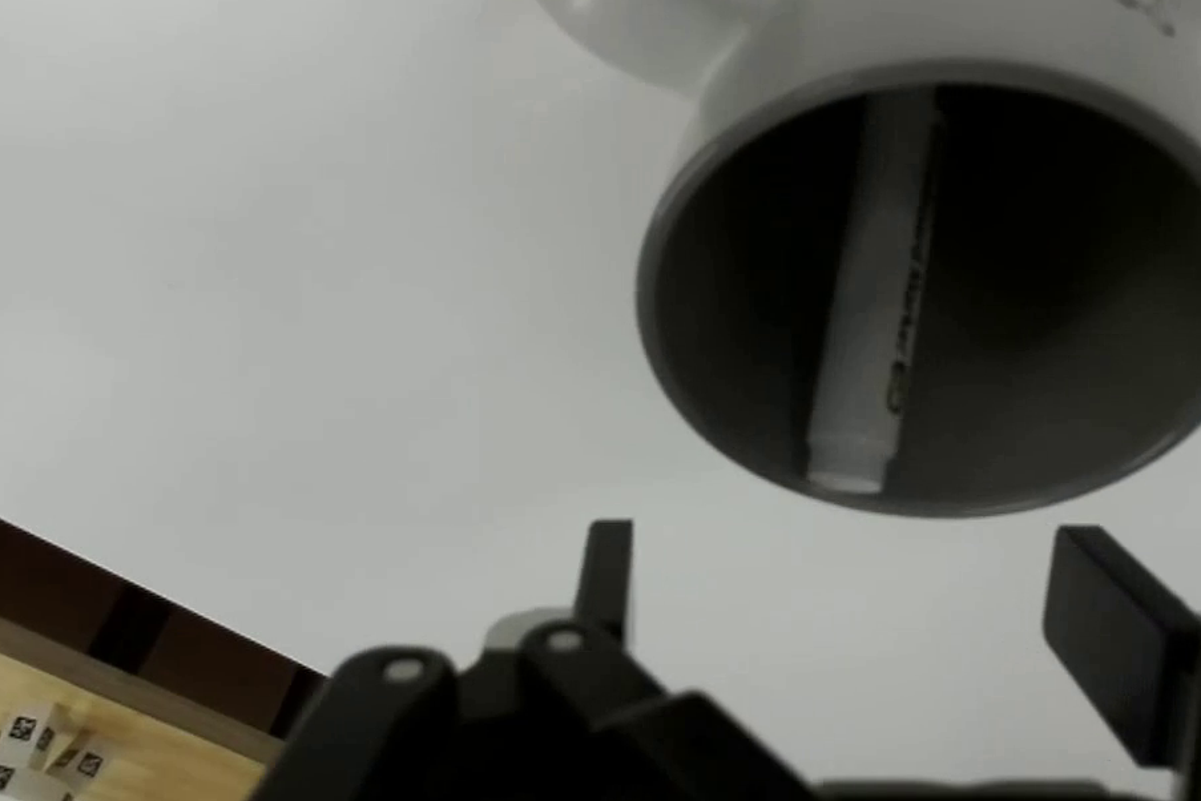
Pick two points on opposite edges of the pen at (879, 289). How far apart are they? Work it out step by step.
True span: about 1.5 cm
Opposite edges: (836, 282), (921, 296)
Span in the image = sqrt((921 - 836)^2 + (296 - 282)^2) = 86 px
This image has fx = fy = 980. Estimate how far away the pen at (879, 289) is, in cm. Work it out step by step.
Depth = focal length * true span / span in the image = 980 * 1.5 / 86 = 17.1 cm
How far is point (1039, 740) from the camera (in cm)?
52.1
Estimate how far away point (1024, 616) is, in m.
0.429
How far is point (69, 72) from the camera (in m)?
0.290
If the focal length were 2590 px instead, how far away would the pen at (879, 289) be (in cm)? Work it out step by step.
Depth = focal length * true span / span in the image = 2590 * 1.5 / 86 = 45.2 cm
